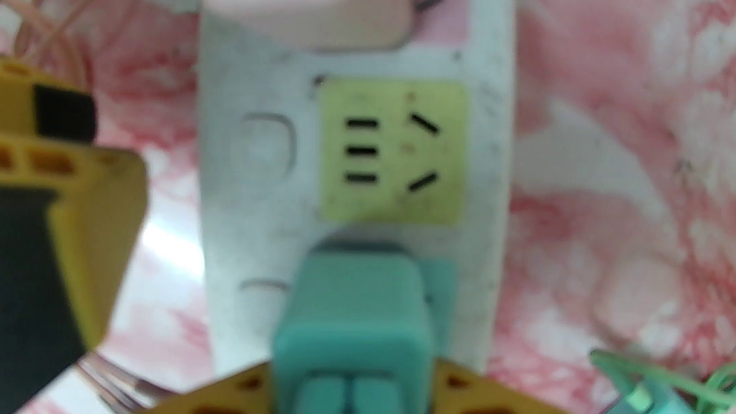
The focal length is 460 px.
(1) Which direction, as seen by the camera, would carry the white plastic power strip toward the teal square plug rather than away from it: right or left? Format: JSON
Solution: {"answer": "left"}
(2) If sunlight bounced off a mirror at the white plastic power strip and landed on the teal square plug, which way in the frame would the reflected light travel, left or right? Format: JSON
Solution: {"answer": "left"}
